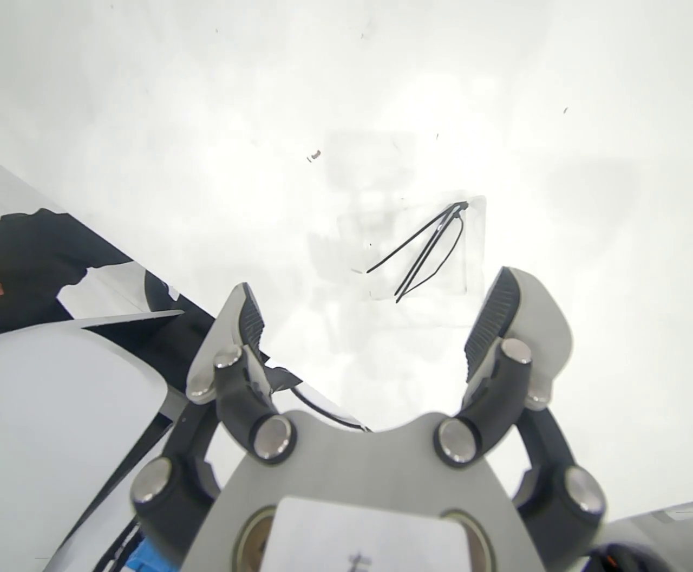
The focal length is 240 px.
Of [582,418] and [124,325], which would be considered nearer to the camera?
[582,418]

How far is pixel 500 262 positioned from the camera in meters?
0.193

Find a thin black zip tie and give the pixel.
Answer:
[427,247]

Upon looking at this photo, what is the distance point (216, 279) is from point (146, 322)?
36.6cm

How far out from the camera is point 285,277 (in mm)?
228

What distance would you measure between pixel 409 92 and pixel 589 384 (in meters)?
0.291

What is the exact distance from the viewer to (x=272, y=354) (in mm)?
267

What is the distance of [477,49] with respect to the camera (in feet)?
0.482

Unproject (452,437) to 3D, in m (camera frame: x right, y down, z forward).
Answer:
(0.019, 0.038, 0.054)

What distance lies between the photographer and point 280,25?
15.7cm

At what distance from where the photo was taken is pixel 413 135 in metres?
0.169

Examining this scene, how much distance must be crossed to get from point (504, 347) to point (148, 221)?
0.300 metres

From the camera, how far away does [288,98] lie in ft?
0.562

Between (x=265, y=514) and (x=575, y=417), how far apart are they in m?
0.312

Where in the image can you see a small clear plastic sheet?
(374, 232)

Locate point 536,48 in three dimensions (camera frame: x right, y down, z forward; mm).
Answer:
(100, -130, 143)

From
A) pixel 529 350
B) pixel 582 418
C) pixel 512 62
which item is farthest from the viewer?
pixel 582 418

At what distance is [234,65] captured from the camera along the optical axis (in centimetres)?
16.9

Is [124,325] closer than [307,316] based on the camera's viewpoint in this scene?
No
